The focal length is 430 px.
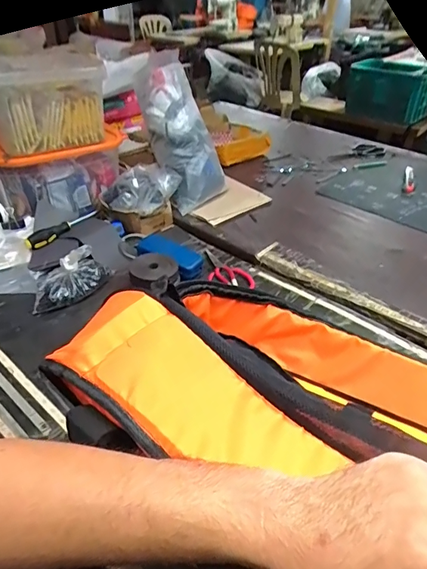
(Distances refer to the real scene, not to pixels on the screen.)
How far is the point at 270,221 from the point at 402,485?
901 millimetres

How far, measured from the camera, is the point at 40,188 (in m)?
0.969

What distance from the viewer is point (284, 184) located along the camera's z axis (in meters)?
1.295

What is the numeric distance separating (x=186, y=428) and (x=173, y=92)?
942mm

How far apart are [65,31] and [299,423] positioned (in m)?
2.130

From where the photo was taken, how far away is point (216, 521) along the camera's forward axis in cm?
24.5

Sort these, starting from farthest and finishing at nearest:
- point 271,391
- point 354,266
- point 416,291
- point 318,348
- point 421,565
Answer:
1. point 354,266
2. point 416,291
3. point 318,348
4. point 271,391
5. point 421,565

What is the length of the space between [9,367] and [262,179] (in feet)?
2.922

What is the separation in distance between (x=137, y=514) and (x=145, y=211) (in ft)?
2.714

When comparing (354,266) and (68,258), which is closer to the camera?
(68,258)

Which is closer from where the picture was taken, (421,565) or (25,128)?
(421,565)

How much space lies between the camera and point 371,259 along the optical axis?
99.8 cm

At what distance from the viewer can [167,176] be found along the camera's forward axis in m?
1.071

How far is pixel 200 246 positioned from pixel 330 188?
466mm

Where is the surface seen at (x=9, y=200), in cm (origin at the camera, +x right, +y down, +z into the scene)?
(-48.1, -19.9, 101.0)

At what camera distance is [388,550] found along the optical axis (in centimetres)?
21.0

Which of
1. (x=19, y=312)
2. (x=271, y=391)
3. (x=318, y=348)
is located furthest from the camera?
(x=19, y=312)

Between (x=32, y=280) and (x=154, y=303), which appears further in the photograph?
(x=32, y=280)

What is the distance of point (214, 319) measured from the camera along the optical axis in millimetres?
685

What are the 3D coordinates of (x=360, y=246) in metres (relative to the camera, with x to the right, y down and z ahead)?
(0.359, -0.093, 1.045)

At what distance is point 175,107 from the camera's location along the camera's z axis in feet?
3.501

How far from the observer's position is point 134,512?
0.837 ft

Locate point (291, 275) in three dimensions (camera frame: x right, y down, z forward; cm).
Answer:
(16.8, -2.0, 92.2)
